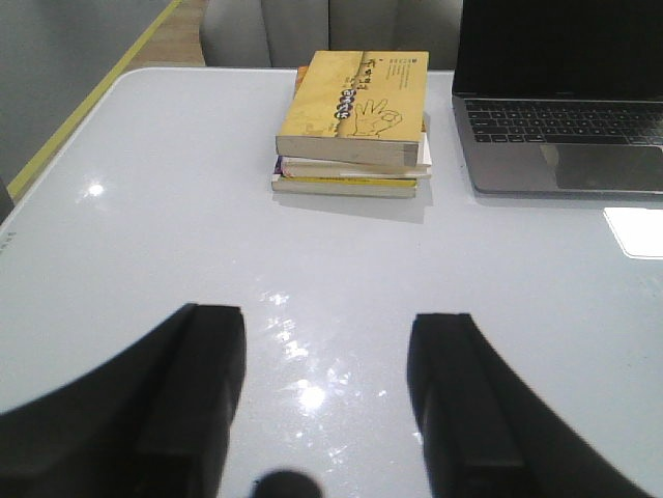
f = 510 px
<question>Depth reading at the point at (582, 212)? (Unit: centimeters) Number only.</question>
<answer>51.5</answer>
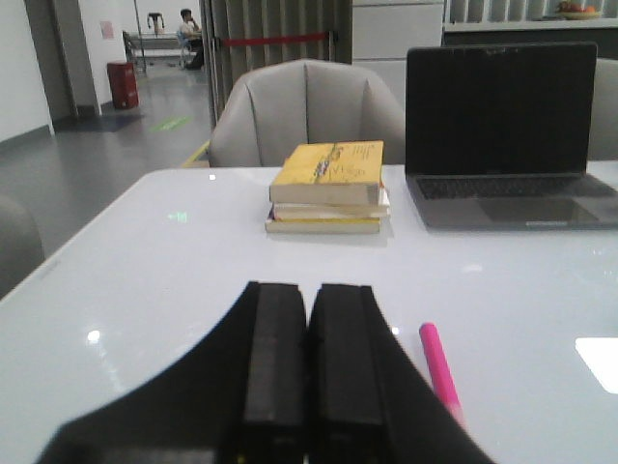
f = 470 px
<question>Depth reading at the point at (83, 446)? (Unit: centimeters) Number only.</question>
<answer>6.0</answer>
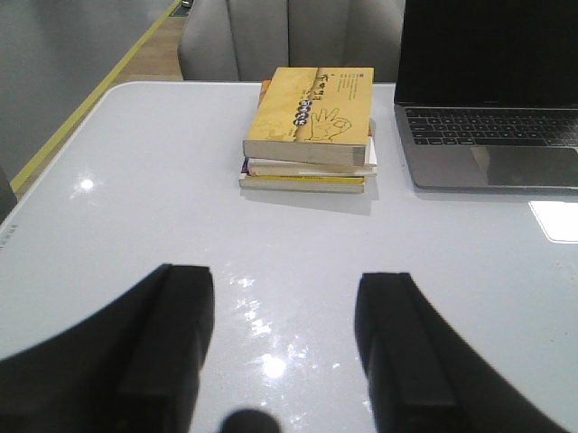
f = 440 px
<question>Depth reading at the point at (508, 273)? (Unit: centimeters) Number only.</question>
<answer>43.8</answer>
